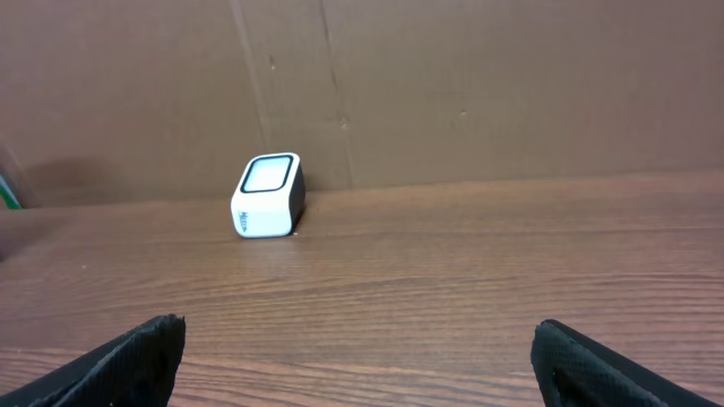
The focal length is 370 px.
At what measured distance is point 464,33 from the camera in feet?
1.679

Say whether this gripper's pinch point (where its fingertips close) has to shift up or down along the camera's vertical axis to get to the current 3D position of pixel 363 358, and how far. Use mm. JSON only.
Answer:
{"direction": "down", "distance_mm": 100}

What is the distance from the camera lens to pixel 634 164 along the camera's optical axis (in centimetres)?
54.4

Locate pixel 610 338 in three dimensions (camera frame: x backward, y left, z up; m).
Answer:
(-0.295, -0.205, -0.111)

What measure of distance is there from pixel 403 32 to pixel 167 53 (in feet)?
1.295

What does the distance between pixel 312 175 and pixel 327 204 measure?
0.077 m

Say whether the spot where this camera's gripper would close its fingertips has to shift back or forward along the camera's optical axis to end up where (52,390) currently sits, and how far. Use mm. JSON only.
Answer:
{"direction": "back", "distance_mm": 36}

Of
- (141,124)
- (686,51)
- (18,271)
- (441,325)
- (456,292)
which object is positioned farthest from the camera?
(141,124)

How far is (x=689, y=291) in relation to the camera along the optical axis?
329 mm

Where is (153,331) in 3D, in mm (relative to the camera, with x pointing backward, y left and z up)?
(-84, 47, -30)

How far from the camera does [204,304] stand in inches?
16.35

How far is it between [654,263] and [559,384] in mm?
381

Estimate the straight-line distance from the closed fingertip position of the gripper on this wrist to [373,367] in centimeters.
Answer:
23.5

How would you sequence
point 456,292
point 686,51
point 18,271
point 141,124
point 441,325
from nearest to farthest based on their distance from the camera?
point 441,325
point 456,292
point 686,51
point 18,271
point 141,124

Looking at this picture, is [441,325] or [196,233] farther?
[196,233]

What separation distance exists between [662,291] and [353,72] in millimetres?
465

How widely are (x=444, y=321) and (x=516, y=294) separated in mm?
80

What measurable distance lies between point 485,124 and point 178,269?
0.491 m

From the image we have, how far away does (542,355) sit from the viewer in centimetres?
9.0

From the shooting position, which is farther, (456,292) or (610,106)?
(610,106)

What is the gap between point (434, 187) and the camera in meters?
0.611

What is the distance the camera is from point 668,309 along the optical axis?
31.4 centimetres

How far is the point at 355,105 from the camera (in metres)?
0.589

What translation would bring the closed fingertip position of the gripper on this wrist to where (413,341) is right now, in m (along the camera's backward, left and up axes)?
(-0.229, -0.049, -0.089)

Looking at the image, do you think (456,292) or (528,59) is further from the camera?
(528,59)

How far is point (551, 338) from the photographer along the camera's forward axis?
0.086m

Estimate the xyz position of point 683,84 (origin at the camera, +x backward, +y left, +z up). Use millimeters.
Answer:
(-487, -435, 158)
